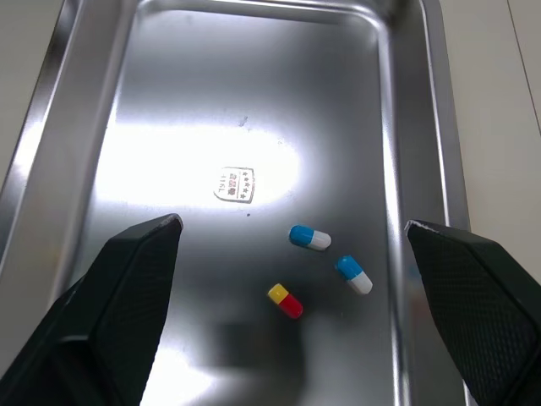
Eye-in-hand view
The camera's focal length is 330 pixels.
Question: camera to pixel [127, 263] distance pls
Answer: Estimated at 6.6 centimetres.

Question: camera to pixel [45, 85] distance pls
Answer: Estimated at 16.3 centimetres.

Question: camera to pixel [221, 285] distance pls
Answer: Estimated at 15.9 centimetres.

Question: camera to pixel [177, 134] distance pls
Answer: Estimated at 18.4 centimetres.

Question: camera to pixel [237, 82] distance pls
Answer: Estimated at 19.8 centimetres.

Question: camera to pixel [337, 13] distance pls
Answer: Estimated at 21.3 centimetres.

